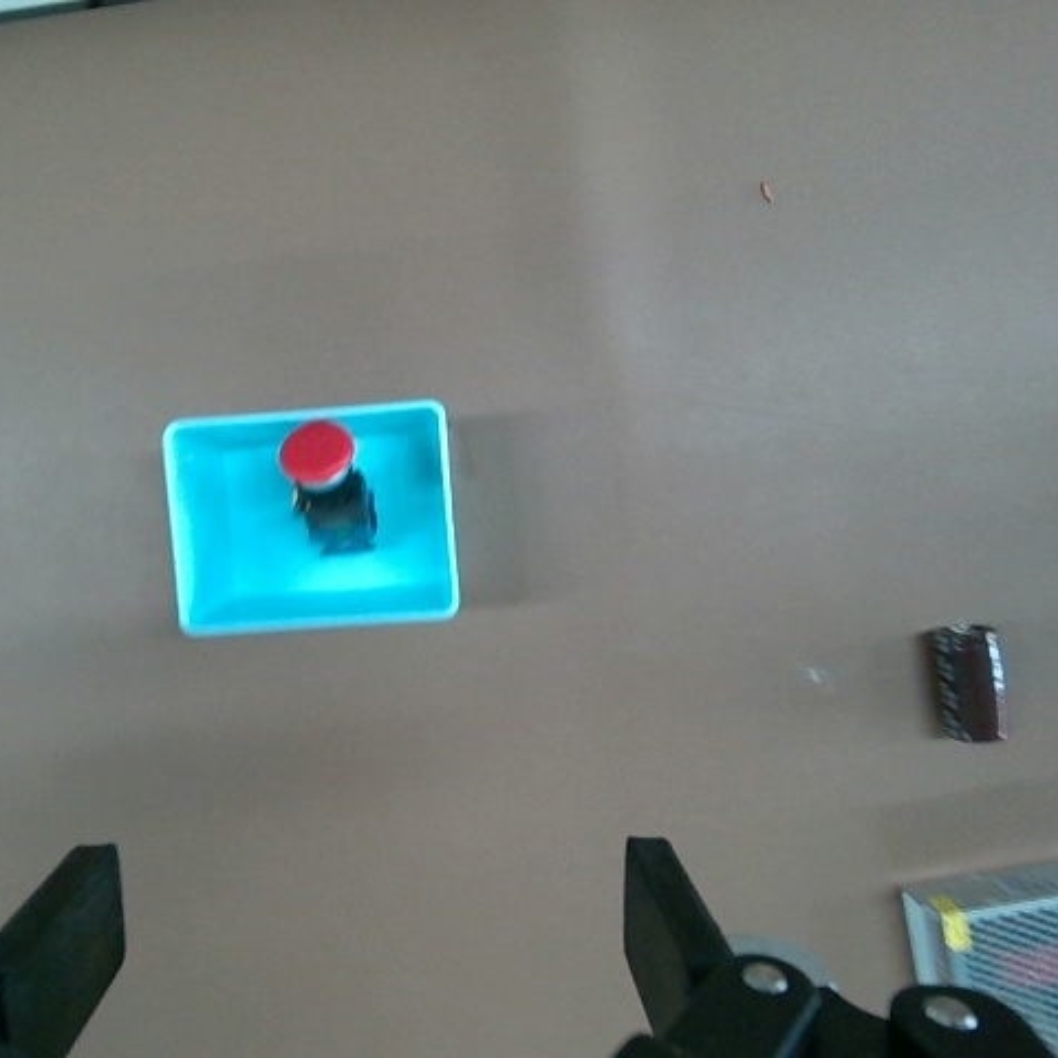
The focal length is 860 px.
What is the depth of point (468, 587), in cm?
49.8
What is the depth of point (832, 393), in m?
0.48
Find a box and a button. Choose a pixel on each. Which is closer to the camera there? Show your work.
Box: pixel (415, 554), depth ≈ 49.6 cm
Button: pixel (320, 452), depth ≈ 41.9 cm
Depths: 41.9 < 49.6
Answer: button
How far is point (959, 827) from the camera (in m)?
0.49
